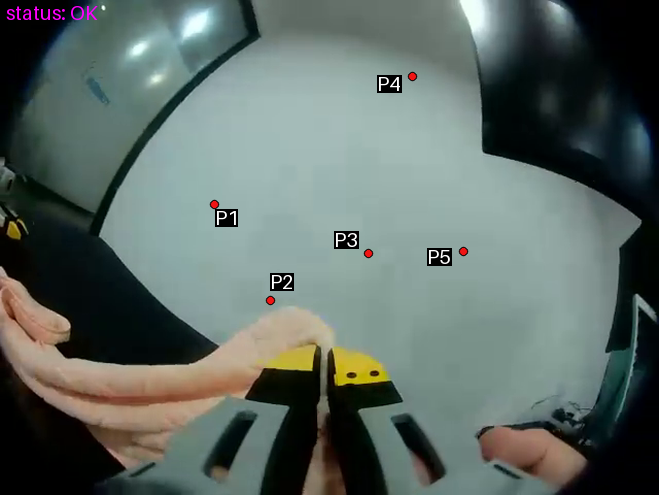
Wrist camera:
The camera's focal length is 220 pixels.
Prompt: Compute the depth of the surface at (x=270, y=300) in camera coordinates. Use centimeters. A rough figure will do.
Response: 59 centimetres or so.

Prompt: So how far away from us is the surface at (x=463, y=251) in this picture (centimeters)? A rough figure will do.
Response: The camera is 61 centimetres from the surface at (x=463, y=251).

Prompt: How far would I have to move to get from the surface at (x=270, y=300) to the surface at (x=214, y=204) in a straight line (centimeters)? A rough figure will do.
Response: I'd say 37 centimetres.

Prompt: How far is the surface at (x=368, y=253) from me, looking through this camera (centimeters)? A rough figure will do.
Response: Its depth is about 61 centimetres.

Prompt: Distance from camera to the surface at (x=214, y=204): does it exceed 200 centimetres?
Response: no

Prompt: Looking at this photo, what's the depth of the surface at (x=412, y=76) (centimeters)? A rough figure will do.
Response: Roughly 79 centimetres from the viewpoint.

